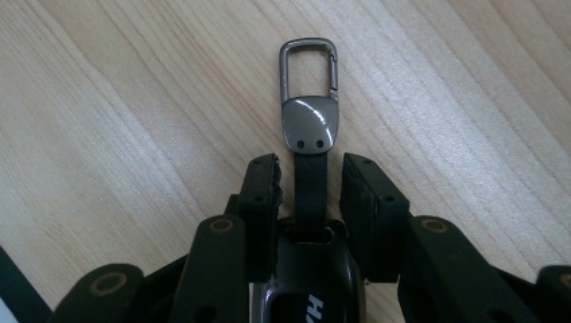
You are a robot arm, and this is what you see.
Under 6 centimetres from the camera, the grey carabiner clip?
no
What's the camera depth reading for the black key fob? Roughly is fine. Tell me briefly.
About 9 centimetres from the camera.
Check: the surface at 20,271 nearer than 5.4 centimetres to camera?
no
